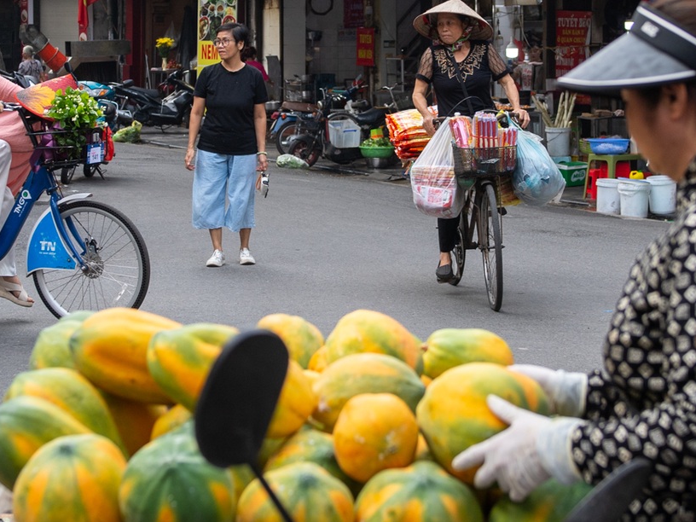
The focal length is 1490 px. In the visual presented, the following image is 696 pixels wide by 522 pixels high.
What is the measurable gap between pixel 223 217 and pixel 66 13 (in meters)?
24.3

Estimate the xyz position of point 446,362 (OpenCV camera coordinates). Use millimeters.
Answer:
(178, 185, 2758)

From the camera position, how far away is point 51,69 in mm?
23783

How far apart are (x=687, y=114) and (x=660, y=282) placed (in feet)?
0.84

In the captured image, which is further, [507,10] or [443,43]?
[507,10]

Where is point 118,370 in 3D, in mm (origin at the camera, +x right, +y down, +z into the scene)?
(-407, 195, 2616)

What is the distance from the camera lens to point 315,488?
2261 millimetres

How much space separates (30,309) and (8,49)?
2850 centimetres

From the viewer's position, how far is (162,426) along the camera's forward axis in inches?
99.8

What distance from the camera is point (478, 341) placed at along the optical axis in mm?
2770

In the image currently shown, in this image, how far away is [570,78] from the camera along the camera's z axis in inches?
92.8

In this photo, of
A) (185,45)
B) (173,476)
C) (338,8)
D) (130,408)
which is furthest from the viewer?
(185,45)

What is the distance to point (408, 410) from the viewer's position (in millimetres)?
2485

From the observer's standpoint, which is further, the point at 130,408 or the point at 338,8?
the point at 338,8

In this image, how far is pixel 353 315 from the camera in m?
2.95

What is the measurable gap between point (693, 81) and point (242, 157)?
8.46 m

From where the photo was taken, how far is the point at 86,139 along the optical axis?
8.11 metres

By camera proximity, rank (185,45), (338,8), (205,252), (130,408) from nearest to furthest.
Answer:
1. (130,408)
2. (205,252)
3. (338,8)
4. (185,45)

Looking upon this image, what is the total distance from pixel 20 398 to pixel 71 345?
230mm

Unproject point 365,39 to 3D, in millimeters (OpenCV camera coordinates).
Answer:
(278, -3582, 24080)

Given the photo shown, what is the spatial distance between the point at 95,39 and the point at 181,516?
30331mm

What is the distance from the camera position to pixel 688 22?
223 centimetres

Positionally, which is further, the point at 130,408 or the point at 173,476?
the point at 130,408
